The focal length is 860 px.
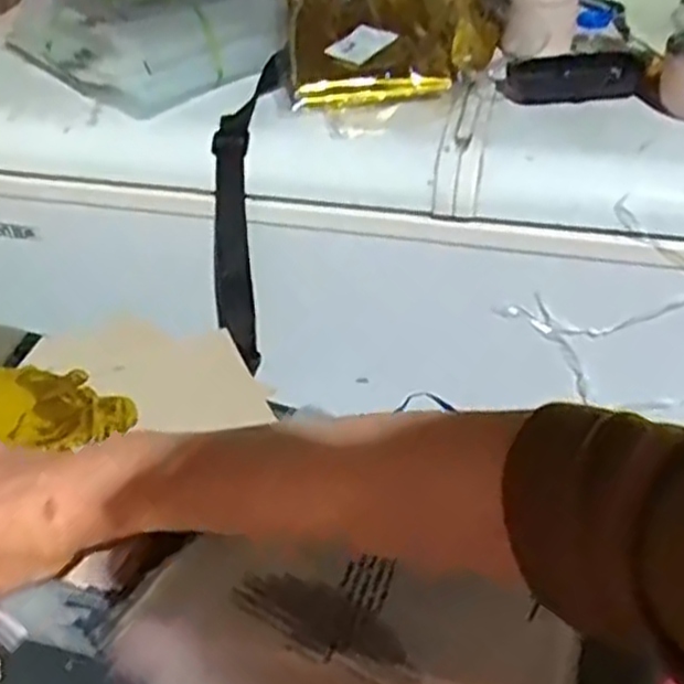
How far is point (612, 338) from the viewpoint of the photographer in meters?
0.703

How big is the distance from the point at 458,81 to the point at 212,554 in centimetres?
43.6

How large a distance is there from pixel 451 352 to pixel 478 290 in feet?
0.247

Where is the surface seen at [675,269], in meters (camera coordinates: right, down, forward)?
(0.250, -0.055, 0.653)

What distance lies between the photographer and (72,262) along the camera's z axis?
31.10 inches

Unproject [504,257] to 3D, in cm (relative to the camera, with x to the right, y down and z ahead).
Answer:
(12.7, -6.6, 67.6)

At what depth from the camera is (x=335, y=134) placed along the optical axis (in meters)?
0.679

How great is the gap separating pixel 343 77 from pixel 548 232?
21.1 centimetres

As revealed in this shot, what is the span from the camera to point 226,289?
2.460 feet

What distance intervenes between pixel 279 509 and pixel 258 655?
0.133 m

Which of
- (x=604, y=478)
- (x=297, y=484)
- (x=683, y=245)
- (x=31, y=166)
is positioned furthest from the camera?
(x=31, y=166)

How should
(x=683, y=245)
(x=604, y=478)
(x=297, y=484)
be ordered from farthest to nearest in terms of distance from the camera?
(x=683, y=245), (x=297, y=484), (x=604, y=478)

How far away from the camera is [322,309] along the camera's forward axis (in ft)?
2.475

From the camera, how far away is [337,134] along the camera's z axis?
67.9cm

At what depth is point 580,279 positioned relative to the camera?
677 millimetres

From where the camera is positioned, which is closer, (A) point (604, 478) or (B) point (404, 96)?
(A) point (604, 478)

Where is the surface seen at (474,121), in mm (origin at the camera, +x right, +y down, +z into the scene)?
(106, -176, 683)

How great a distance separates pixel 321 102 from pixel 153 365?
250 millimetres

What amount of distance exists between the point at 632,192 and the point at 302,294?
27.9 centimetres

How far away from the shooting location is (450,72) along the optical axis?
71.6cm

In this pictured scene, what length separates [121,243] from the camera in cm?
76.3

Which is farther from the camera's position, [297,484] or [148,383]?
[148,383]
